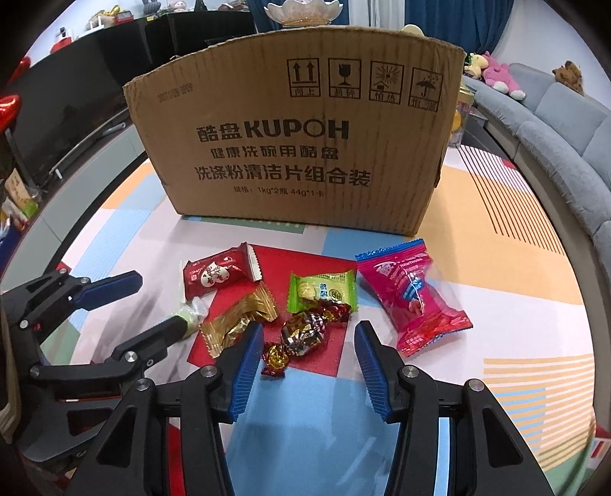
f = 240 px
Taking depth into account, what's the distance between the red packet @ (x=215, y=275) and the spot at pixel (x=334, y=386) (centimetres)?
They're about 10.6 centimetres apart.
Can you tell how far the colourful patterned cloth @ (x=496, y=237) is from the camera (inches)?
The camera is 7.1 inches from the colourful patterned cloth @ (x=496, y=237).
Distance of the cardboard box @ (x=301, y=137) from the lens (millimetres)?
Depth: 128 millimetres.
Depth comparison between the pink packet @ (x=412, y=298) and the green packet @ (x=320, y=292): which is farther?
The green packet is the more distant one.
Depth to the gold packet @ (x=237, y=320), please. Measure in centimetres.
The depth is 13.8 centimetres.
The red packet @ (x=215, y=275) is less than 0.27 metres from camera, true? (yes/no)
Yes
